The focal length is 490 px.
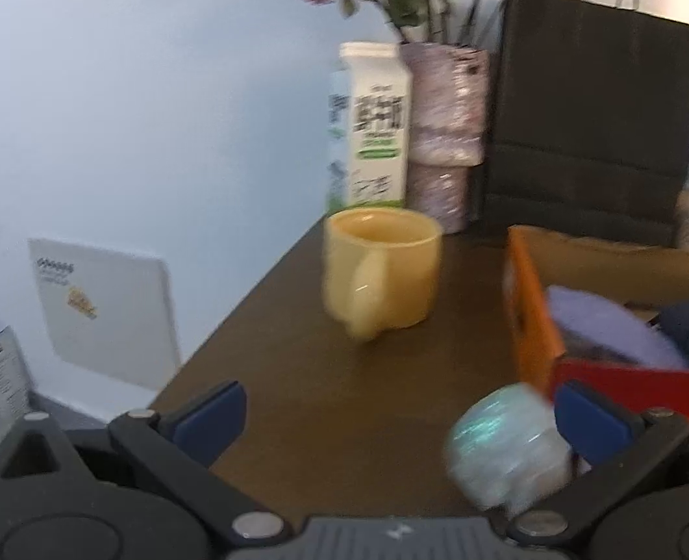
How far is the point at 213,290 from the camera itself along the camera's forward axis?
2.941 feet

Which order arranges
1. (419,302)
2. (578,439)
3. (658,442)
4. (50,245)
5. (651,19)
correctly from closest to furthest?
(658,442) < (578,439) < (419,302) < (651,19) < (50,245)

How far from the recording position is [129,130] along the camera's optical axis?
2.671 feet

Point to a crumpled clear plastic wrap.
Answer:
(505, 458)

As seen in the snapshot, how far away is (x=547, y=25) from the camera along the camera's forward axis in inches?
19.11

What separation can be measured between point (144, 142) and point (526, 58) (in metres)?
0.66

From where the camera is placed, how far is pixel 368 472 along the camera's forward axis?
261 mm

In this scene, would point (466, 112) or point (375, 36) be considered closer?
point (466, 112)

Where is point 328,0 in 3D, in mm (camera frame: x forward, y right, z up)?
(448, -23, 291)

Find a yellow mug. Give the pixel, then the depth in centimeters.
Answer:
(383, 271), 35.4 centimeters

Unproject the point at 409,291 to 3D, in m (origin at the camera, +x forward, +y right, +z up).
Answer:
(0.390, 0.052, -0.009)

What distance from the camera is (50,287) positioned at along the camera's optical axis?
3.390 ft

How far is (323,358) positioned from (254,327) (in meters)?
0.07

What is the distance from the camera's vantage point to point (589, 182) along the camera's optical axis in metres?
0.54

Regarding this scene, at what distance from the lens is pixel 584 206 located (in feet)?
1.81

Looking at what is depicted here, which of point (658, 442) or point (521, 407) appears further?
point (521, 407)

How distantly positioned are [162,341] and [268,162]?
469mm

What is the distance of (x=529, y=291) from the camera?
31.8 centimetres

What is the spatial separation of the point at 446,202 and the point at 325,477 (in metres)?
0.43
